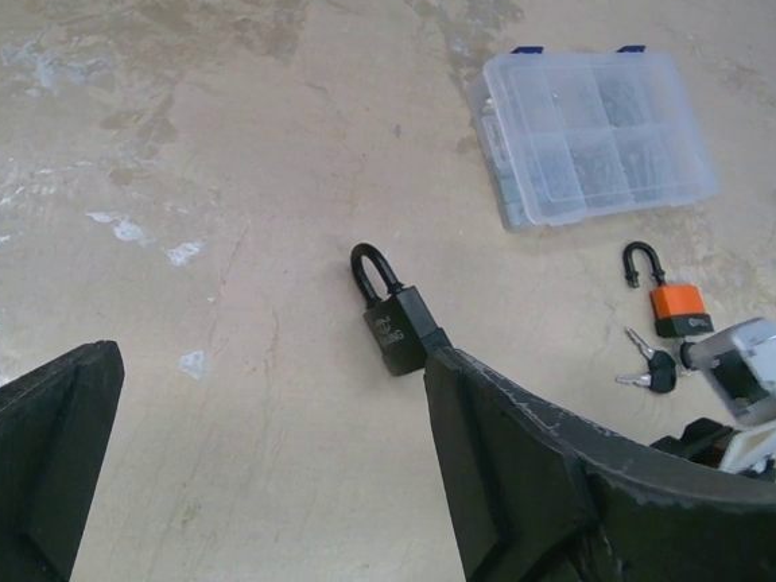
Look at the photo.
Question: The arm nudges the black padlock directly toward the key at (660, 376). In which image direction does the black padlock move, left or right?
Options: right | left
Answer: right

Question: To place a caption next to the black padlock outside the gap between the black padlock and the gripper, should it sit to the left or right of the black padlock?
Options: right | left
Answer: right

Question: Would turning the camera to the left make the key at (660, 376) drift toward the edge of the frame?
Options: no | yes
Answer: yes

